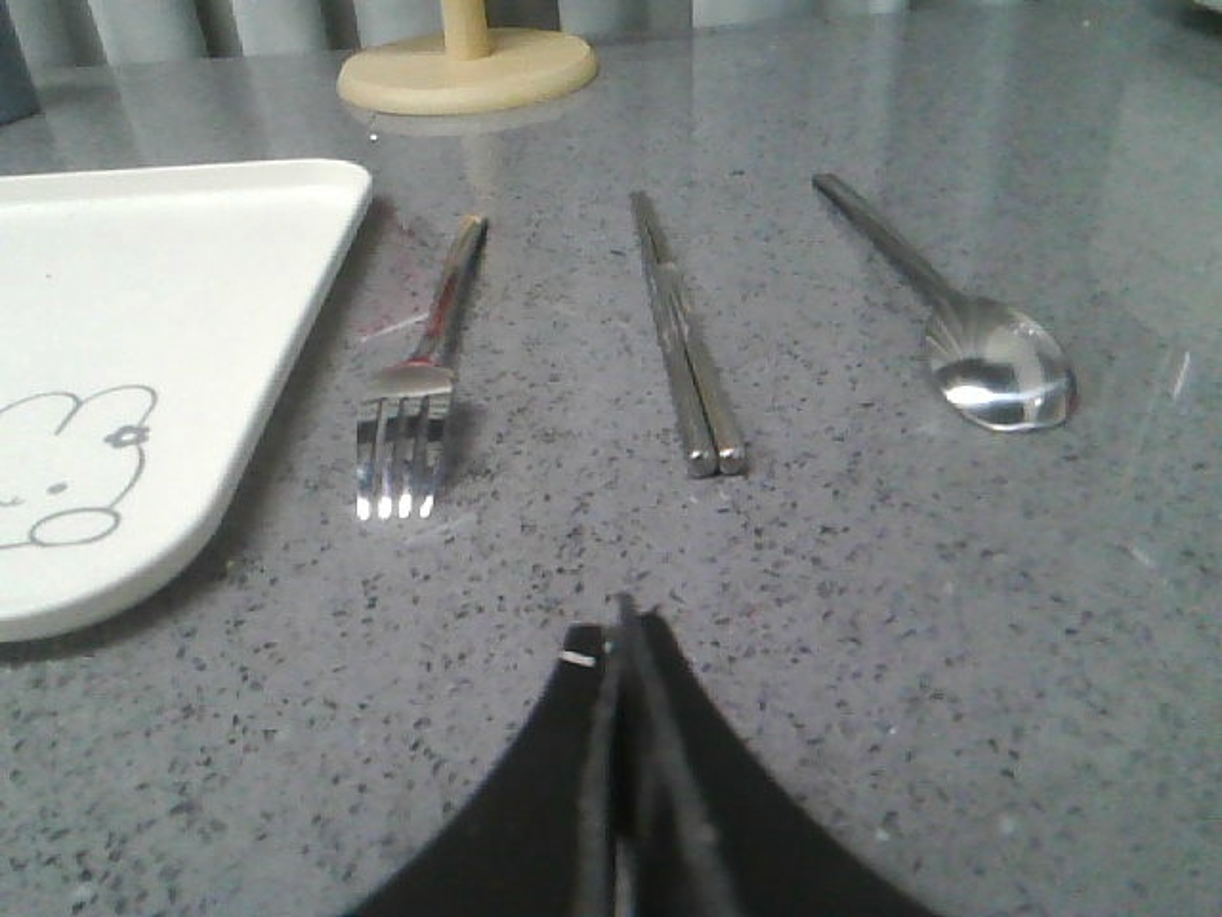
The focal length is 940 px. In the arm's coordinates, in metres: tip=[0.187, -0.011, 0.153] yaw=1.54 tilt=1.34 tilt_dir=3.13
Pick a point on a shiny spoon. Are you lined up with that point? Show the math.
Shiny spoon: pixel (955, 325)
Spot straight below the gripper: (658, 910)
Offset right in the picture ≈ 0.097 m
Offset up in the picture ≈ 0.172 m
Picture right, in the arm's axes = (cos(yaw), sin(yaw)) = (cos(1.54), sin(1.54)) = (0.031, 1.000)
Picture up, in the arm's axes = (-sin(yaw), cos(yaw)) = (-1.000, 0.031)
Move = offset right * picture right + offset up * picture up = 0.097 * (0.031, 1.000) + 0.172 * (-1.000, 0.031) = (-0.169, 0.102) m
New position = tip + move = (0.187, -0.011) + (-0.169, 0.102) = (0.018, 0.091) m
Length of the move = sqrt((-0.169)^2 + 0.102^2) = 0.197 m
Lined up (within 0.02 m)? 0.197 >= 0.02, so no
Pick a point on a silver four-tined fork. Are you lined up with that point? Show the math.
Silver four-tined fork: pixel (419, 375)
Spot straight below the gripper: (658, 910)
Offset right in the picture ≈ -0.054 m
Offset up in the picture ≈ 0.135 m
Picture right, in the arm's axes = (cos(yaw), sin(yaw)) = (cos(1.54), sin(1.54)) = (0.031, 1.000)
Picture up, in the arm's axes = (-sin(yaw), cos(yaw)) = (-1.000, 0.031)
Move = offset right * picture right + offset up * picture up = -0.054 * (0.031, 1.000) + 0.135 * (-1.000, 0.031) = (-0.137, -0.050) m
New position = tip + move = (0.187, -0.011) + (-0.137, -0.050) = (0.050, -0.061) m
Length of the move = sqrt((-0.137)^2 + (-0.050)^2) = 0.146 m
Lined up (within 0.02 m)? 0.146 >= 0.02, so no
